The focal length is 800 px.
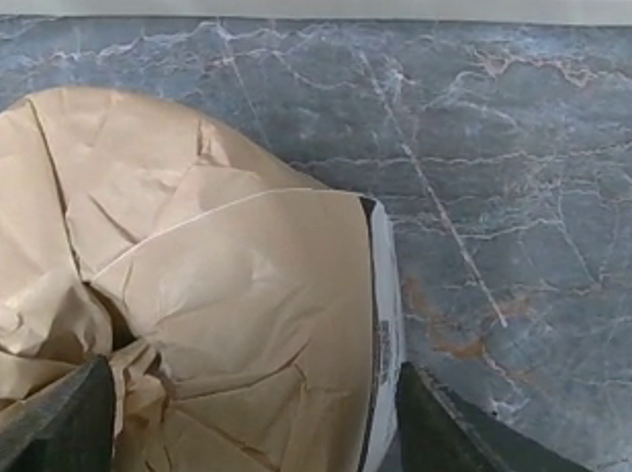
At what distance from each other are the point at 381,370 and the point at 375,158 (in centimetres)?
9.8

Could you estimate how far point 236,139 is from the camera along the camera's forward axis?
14.4 centimetres

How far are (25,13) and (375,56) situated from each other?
0.392ft

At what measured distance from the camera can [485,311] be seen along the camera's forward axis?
236 millimetres

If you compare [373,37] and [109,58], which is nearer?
[373,37]

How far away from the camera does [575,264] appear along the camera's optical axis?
231 millimetres

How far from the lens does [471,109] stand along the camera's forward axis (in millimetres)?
240

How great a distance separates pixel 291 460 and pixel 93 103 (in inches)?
2.90

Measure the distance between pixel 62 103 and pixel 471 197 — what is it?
131 millimetres

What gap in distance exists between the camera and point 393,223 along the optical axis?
24.3 cm

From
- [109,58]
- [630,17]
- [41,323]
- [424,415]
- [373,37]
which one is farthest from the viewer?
[109,58]

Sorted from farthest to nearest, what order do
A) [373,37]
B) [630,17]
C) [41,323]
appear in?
[373,37] > [630,17] > [41,323]

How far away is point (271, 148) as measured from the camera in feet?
0.832

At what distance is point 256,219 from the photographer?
0.449 feet

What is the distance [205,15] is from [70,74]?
5.5cm

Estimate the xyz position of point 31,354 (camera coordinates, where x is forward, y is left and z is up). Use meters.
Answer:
(0.149, 0.055, -0.023)

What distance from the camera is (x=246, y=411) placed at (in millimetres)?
135

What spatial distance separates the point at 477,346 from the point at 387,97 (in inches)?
3.12

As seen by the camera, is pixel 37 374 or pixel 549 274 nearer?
pixel 37 374

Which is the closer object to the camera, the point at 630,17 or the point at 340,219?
the point at 340,219

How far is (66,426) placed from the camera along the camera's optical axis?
0.362 feet

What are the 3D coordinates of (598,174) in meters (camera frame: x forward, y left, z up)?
(0.231, -0.079, 0.017)

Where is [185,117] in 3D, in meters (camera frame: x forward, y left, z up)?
(0.143, 0.024, 0.021)
